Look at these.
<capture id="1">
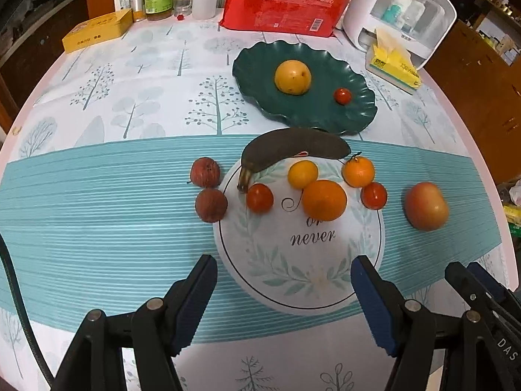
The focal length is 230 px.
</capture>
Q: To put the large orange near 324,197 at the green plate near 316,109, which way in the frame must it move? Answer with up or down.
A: up
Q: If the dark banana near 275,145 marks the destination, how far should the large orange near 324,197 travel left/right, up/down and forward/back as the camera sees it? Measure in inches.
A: 1.9 inches to the left, then 2.2 inches up, then 0.9 inches forward
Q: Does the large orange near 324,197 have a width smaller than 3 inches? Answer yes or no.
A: yes
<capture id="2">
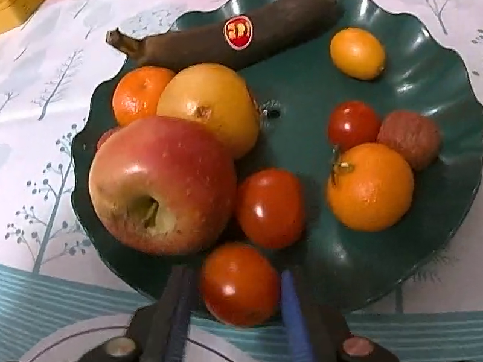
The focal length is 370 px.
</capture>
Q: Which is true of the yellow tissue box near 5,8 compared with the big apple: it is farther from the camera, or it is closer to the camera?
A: farther
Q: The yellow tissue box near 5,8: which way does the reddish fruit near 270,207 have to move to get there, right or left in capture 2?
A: left
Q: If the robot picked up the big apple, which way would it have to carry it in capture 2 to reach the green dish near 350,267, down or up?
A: down
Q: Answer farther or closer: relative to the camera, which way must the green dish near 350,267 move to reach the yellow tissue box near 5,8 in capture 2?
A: farther
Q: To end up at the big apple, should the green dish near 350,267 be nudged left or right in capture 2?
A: left
